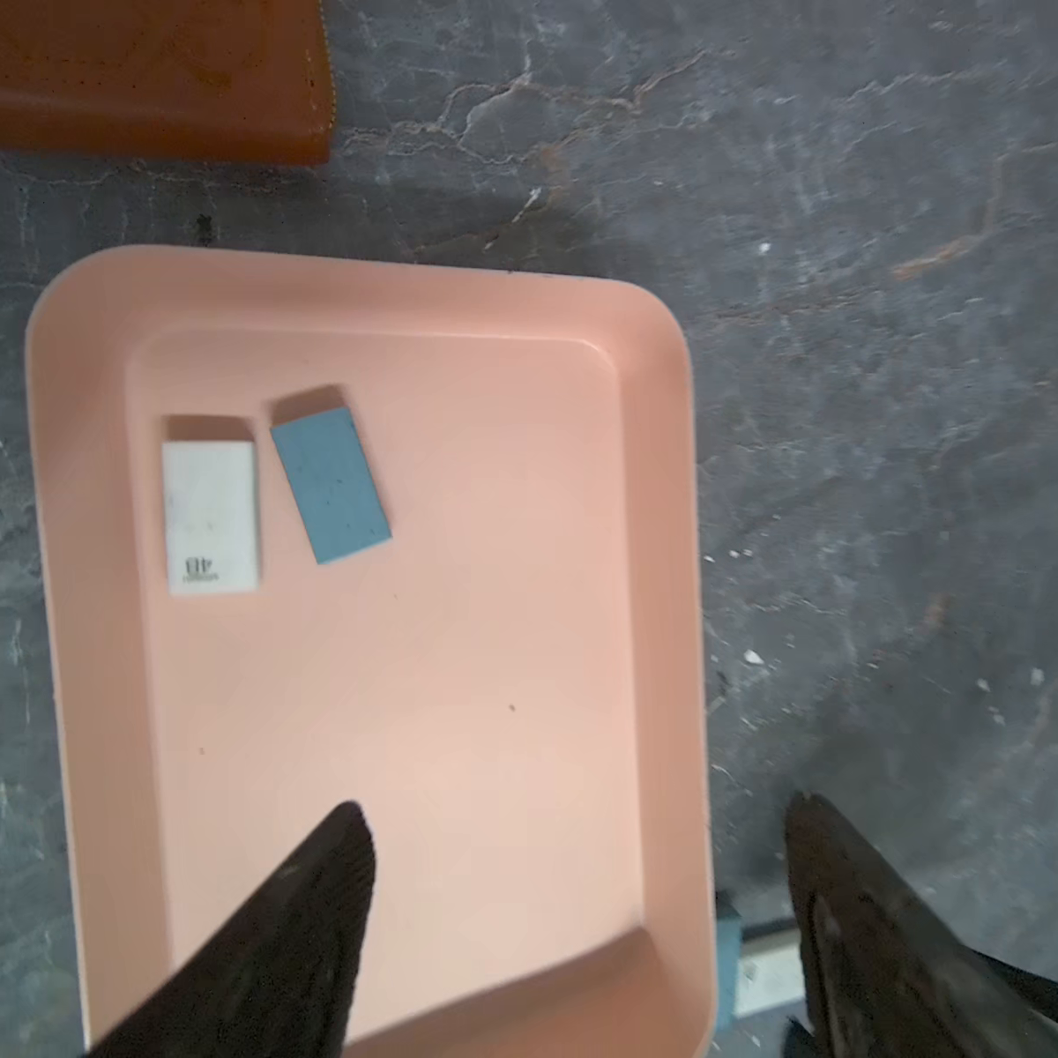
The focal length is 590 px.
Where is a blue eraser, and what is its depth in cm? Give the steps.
Position in the image: (322, 457)
Edges: (294, 496), (368, 471)
Apparent span = √((368 - 294)² + (496 - 471)²) = 78 px
Real span ≈ 2.4 cm
Depth = focal length × real span / apparent span = 590 × 2.4 / 78 = 18.2 cm
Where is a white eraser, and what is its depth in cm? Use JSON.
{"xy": [204, 468], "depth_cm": 18.0}
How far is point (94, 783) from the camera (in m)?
0.172
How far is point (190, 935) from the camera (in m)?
0.187
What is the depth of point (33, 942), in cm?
17.5
